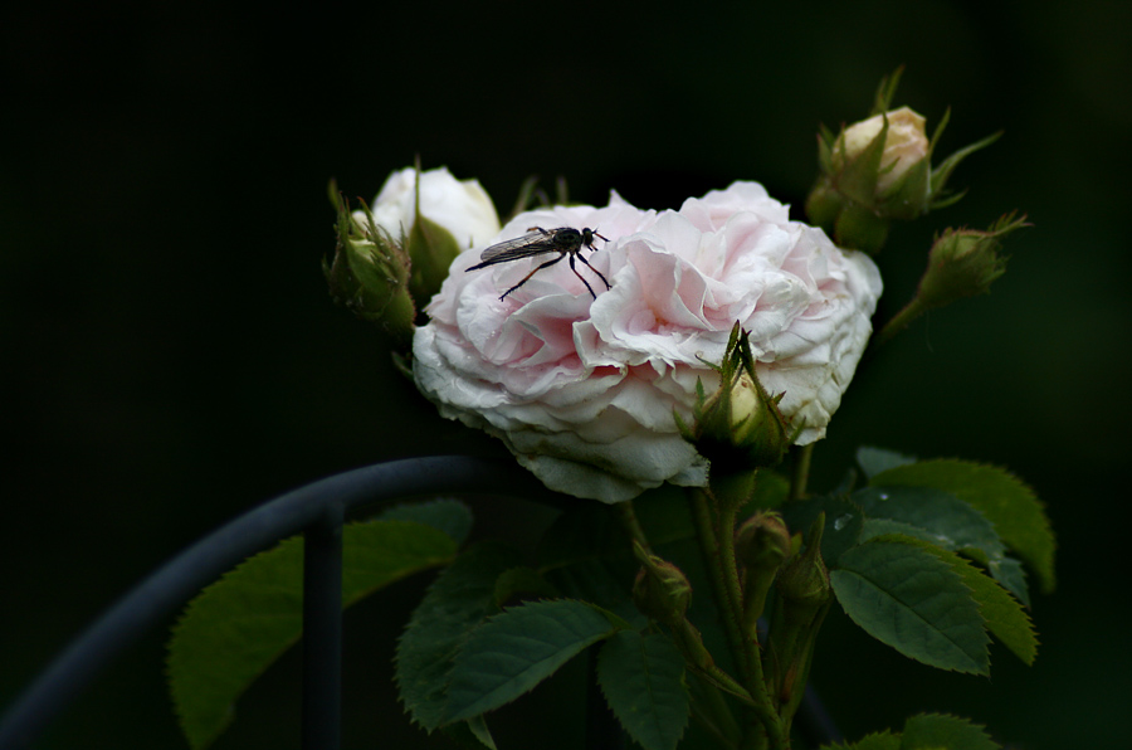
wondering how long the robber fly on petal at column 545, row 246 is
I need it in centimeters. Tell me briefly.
1.8 cm.

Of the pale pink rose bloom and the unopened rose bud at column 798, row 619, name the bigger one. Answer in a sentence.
The pale pink rose bloom comes out bigger.

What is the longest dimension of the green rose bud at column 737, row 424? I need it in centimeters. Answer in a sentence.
It's 2.3 cm long.

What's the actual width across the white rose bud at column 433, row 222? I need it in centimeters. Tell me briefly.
Looks like 1.9 cm.

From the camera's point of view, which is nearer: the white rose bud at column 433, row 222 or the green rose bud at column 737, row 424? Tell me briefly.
The green rose bud, I think.

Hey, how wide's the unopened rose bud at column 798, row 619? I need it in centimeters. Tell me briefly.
Looks like 0.7 cm.

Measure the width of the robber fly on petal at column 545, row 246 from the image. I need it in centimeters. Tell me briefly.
0.6 cm wide.

